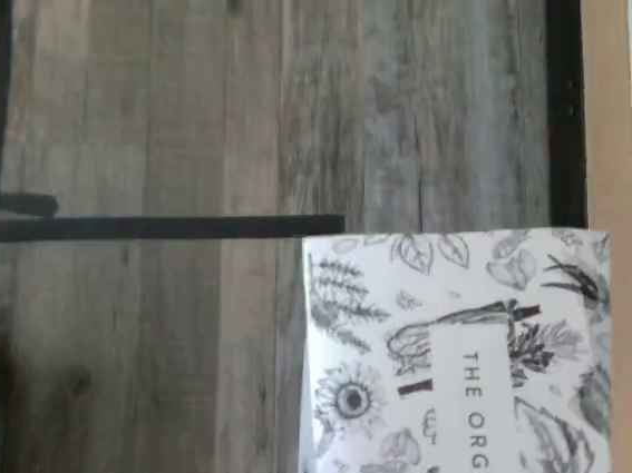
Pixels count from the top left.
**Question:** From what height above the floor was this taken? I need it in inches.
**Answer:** 21

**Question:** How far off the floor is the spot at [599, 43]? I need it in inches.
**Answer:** 3

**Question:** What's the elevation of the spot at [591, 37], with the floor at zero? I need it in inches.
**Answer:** 3

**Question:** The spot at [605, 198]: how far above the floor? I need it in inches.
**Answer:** 3

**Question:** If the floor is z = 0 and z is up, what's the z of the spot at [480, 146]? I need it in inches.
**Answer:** 0

